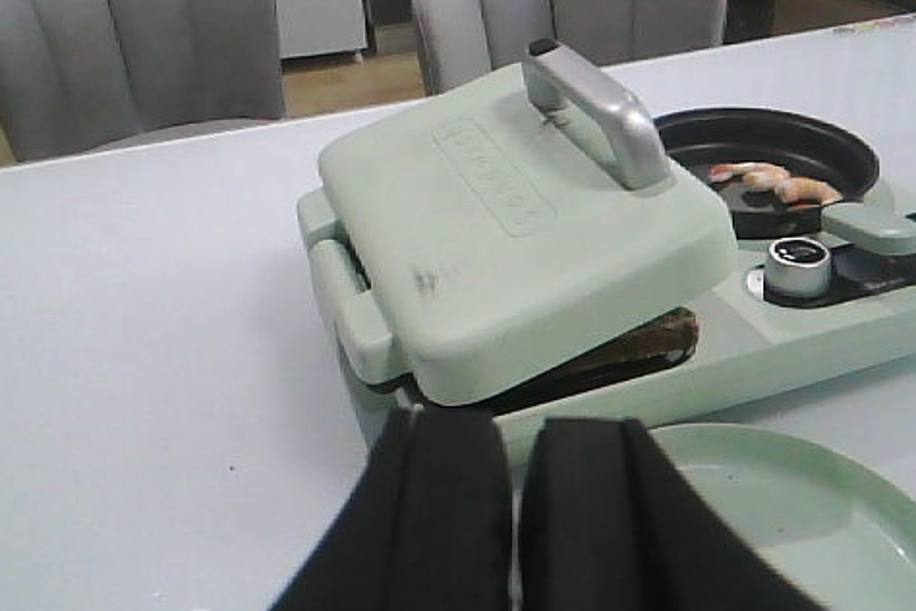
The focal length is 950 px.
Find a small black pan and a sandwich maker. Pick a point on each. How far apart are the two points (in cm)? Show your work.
Small black pan: at (702, 140), depth: about 67.4 cm
Sandwich maker: at (530, 260), depth: about 43.4 cm
Gap across the image: about 15.0 cm
Depth gap = 67.4 - 43.4 = 24.0 cm
Distance = sqrt(gap across the image^2 + depth gap^2) = sqrt(15.0^2 + 24.0^2) = 28.3 cm
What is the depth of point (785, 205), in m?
0.594
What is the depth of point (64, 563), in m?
0.434
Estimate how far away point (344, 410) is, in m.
0.523
